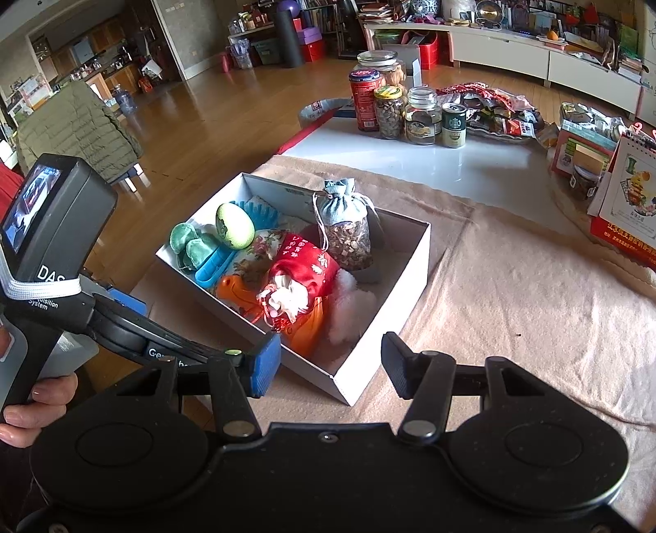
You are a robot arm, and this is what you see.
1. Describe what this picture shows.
A hand-held gripper faces a white box of small bags and colourful items on a cloth-covered table, with jars and packages behind it in a cluttered room.
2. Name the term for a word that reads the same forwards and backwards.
A palindrome
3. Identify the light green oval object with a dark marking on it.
It looks like a plastic toy egg.
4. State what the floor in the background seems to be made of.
Polished wood
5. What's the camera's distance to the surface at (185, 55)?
Maybe 311.8 centimetres.
